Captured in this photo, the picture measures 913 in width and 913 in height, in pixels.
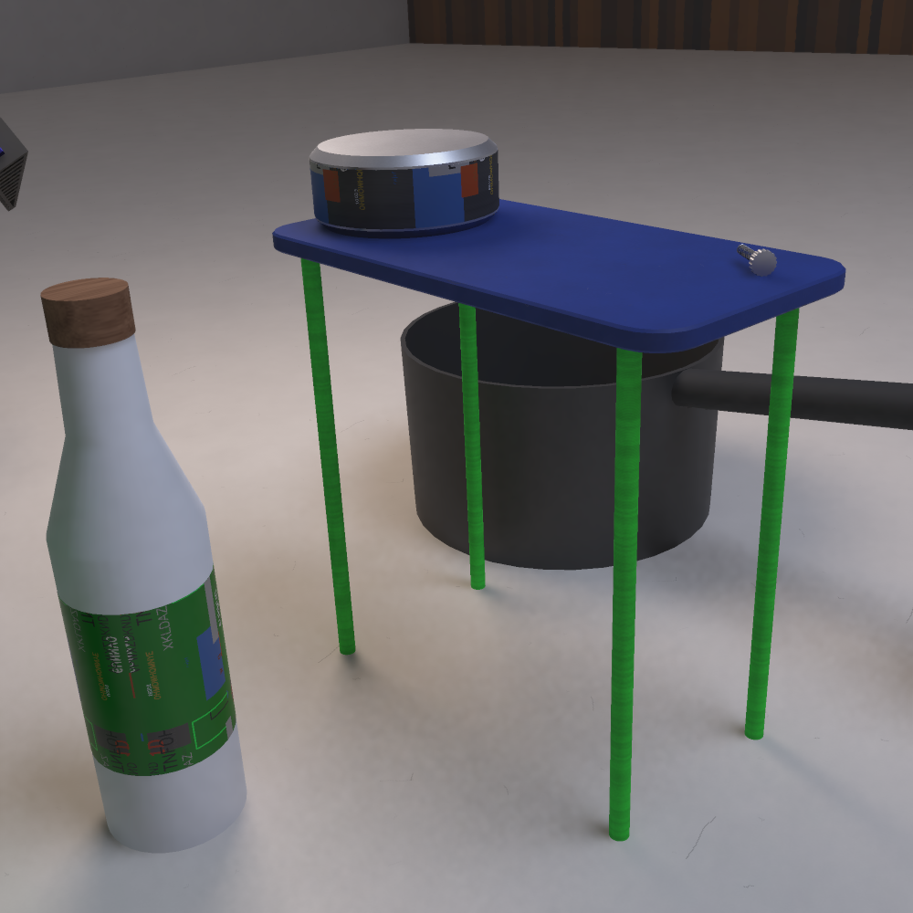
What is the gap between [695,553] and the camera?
677 mm

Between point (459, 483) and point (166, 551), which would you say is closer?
point (166, 551)

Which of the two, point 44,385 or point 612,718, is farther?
point 44,385

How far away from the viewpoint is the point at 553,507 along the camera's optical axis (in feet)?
2.126

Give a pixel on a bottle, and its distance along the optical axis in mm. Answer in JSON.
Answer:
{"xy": [137, 589], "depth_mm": 418}

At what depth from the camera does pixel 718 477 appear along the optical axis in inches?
30.38

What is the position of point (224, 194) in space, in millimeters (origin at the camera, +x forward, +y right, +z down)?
(1775, -364, -410)

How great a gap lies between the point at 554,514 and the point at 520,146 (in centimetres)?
155.7

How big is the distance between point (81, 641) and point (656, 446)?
1.122ft

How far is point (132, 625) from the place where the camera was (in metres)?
0.423

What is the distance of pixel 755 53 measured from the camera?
3.547 meters

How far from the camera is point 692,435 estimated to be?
0.662 metres

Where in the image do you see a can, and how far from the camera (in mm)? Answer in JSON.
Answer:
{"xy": [404, 183], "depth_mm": 476}

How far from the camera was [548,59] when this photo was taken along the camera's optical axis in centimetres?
364.5

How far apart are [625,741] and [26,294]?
1.046 meters

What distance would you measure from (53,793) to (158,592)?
0.146 m

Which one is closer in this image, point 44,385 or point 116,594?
point 116,594

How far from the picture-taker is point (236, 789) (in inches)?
18.94

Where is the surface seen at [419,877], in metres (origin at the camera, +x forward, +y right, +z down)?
(0.449, -0.015, 0.167)
